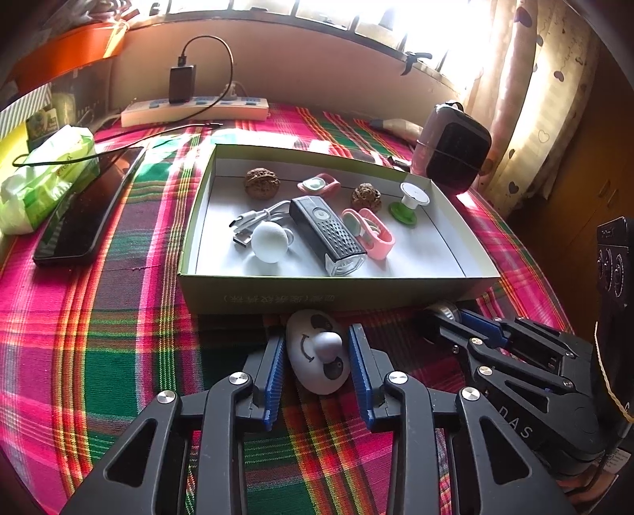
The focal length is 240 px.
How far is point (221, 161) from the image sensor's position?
193mm

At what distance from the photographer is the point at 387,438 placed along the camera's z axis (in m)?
0.106

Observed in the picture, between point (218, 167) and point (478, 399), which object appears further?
point (218, 167)

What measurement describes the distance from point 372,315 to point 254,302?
78mm

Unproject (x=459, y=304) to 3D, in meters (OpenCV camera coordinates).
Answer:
(0.125, 0.031, 0.186)

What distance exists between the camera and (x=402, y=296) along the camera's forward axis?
0.147 meters

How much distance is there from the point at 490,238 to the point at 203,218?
0.371m

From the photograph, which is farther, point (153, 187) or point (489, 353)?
point (153, 187)

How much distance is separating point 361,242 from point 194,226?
0.403ft

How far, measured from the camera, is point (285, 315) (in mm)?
139

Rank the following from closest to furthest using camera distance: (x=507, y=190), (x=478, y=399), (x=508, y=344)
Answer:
(x=478, y=399) → (x=508, y=344) → (x=507, y=190)

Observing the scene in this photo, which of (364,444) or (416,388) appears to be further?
(364,444)

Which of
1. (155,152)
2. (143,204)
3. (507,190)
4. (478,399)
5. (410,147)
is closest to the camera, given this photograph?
(478,399)

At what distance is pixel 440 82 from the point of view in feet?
1.529

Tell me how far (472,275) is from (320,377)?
184 millimetres

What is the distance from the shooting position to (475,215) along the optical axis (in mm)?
335

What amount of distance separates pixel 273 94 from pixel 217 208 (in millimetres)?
425

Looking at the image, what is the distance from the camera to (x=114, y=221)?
143 mm

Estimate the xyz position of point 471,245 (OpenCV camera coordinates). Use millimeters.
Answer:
(151, -23, 204)

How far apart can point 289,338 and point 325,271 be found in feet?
0.212

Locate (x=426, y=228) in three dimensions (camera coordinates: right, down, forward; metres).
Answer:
(0.120, -0.044, 0.244)

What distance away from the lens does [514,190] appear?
0.672 m

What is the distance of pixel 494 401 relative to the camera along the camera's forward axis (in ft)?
0.231
